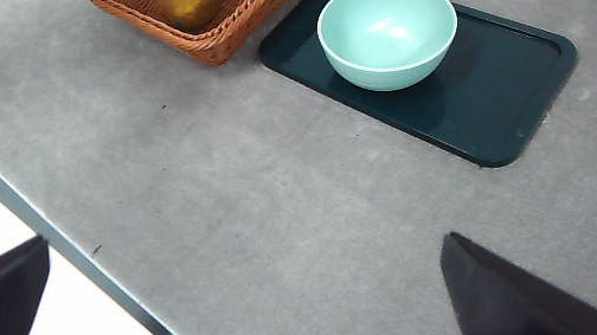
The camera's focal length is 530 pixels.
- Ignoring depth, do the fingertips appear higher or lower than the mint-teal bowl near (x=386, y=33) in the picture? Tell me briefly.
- In the picture, the fingertips appear lower than the mint-teal bowl near (x=386, y=33).
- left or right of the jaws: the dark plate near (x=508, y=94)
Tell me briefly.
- Easy: right.
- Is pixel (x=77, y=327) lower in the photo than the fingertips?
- Yes.
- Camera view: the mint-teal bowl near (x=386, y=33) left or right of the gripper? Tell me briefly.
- My answer: right.
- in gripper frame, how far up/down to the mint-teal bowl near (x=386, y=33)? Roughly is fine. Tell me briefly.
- You'd move 4cm down.
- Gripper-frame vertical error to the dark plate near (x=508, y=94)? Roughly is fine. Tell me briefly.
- The gripper should go 8cm down.
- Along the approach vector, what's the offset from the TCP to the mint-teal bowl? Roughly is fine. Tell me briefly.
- 42cm in the pointing direction.
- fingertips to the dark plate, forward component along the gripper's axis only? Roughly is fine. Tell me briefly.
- Roughly 34cm.
